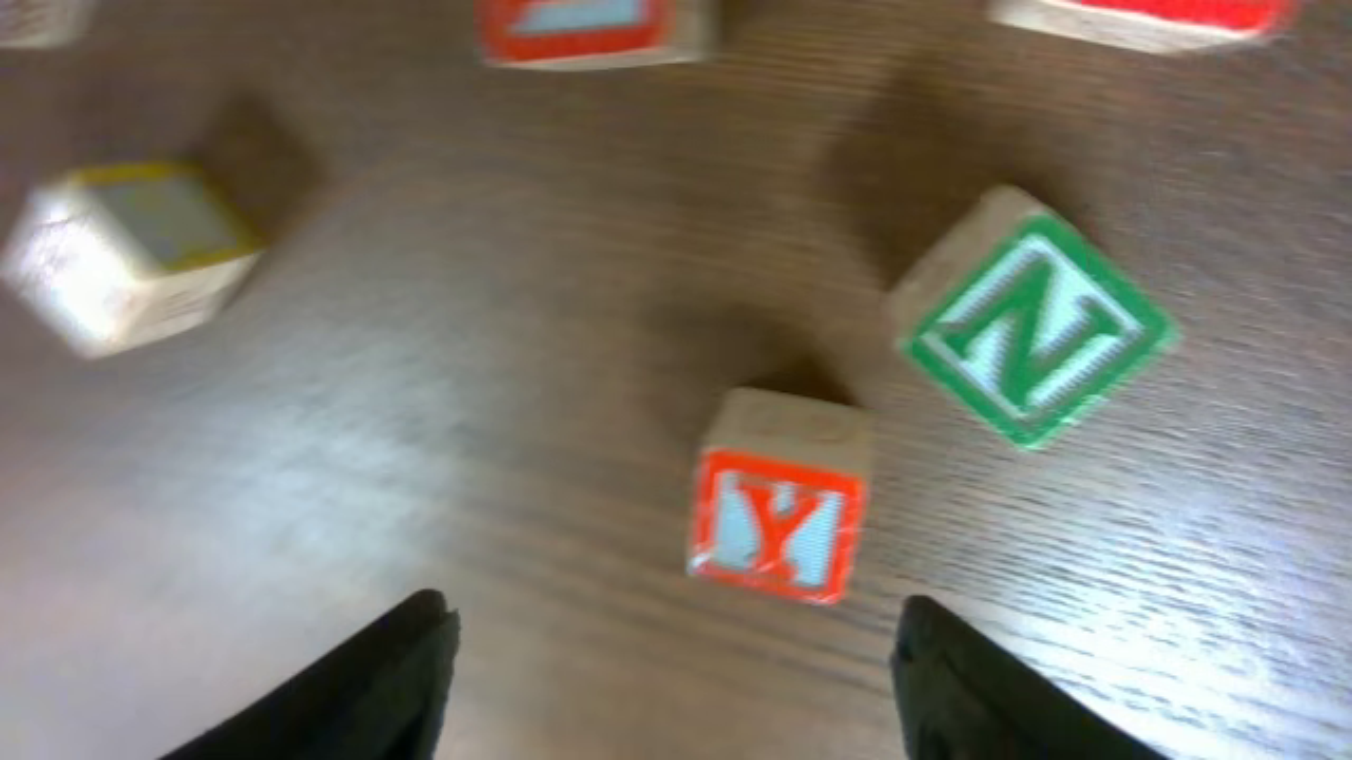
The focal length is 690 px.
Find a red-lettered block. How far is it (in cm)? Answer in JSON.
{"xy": [782, 488], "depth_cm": 12.6}
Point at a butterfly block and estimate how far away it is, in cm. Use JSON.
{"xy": [556, 34], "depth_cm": 10.8}
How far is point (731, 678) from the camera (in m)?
0.188
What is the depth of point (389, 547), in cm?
20.2
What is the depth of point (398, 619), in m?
0.081
